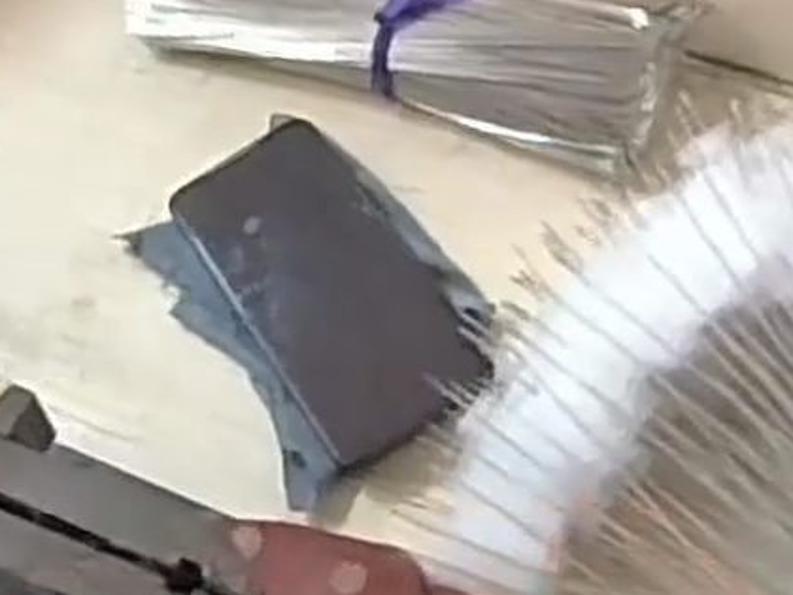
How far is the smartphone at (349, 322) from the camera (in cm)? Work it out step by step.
Opposite edges: (250, 142), (433, 433)
Real size across the view ≈ 14.8 cm
Size in pixels = sqrt((433 - 250)^2 + (433 - 142)^2) = 344 px
Focal length ≈ 1290 px
Depth = focal length * real size / size in pixels = 1290 * 14.8 / 344 = 55.5 cm
